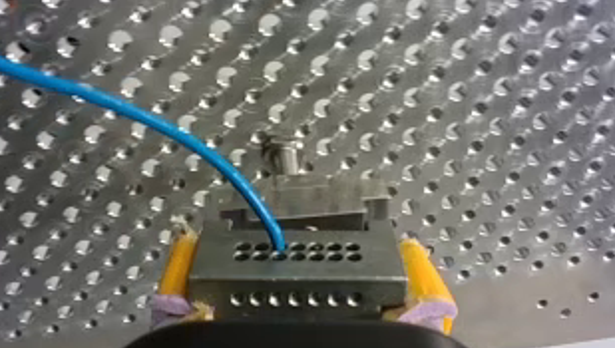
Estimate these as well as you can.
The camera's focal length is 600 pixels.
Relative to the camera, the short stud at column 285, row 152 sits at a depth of 26.1 centimetres.
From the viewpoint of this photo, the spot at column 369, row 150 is 27.4 centimetres away.
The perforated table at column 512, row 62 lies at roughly 25.9 centimetres from the camera.
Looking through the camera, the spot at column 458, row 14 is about 24.5 centimetres away.
